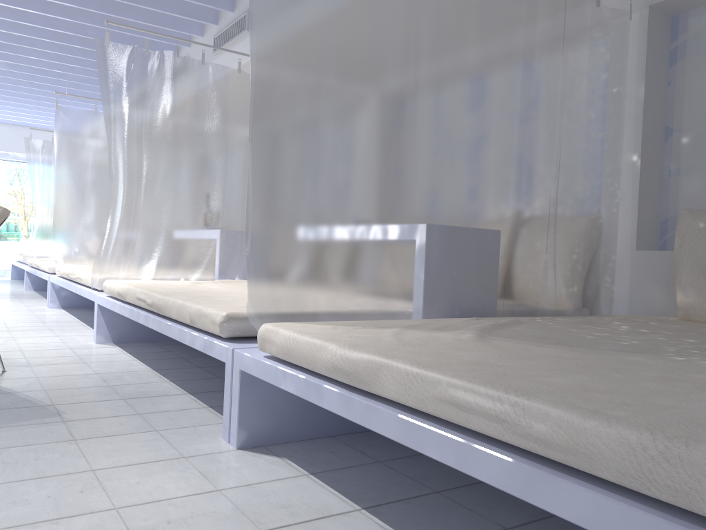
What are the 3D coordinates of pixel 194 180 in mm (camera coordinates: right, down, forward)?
(-1061, -564, 4081)

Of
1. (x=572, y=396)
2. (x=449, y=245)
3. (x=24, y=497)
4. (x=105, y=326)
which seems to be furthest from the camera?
(x=105, y=326)

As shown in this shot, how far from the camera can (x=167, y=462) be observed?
5.67ft

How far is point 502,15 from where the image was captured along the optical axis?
251 centimetres

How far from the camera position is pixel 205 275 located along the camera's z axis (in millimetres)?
4120

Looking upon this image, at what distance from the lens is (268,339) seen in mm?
1737

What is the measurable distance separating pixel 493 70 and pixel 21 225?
36.9 feet

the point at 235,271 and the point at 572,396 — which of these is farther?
the point at 235,271

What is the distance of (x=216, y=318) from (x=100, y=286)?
6.81 feet

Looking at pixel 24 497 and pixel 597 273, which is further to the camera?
pixel 597 273

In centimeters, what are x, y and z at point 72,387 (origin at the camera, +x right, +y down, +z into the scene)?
(-118, 52, 257)

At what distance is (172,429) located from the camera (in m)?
2.05

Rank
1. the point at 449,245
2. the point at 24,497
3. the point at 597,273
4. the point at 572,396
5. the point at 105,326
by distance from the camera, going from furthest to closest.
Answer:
1. the point at 105,326
2. the point at 597,273
3. the point at 449,245
4. the point at 24,497
5. the point at 572,396

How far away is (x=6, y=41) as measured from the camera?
573 cm

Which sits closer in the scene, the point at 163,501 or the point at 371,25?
the point at 163,501

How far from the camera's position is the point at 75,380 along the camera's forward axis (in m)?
2.70

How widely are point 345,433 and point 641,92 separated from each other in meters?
2.19

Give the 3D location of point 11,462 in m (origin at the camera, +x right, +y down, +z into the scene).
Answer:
(-0.94, 0.54, 1.68)

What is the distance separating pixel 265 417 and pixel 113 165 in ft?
8.33

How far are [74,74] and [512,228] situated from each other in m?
5.86

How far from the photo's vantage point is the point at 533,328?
1.92 m

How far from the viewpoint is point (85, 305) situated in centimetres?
575

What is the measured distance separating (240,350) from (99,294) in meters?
2.23
